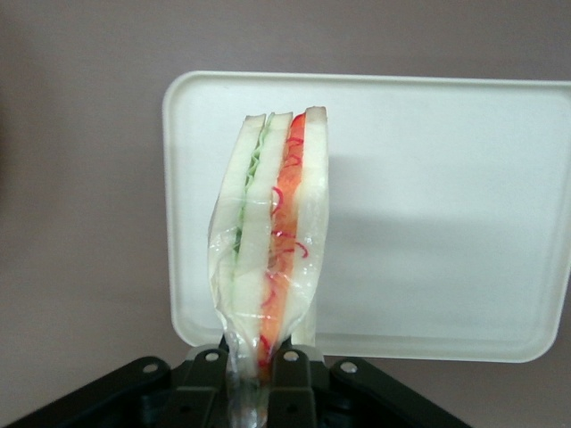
Query: In terms of depth, which comes first from the camera: the wrapped sandwich near column 272, row 232 or the tray near column 445, row 195?
Result: the wrapped sandwich
Query: How far do you reckon the tray near column 445, row 195 is from the wrapped sandwich near column 272, row 232? Give it in centimetres.
Result: 23.4 cm
Query: How far away does the point at column 96, row 111 sit from the point where this was shot? Give it in centimetres.
Result: 31.7 cm
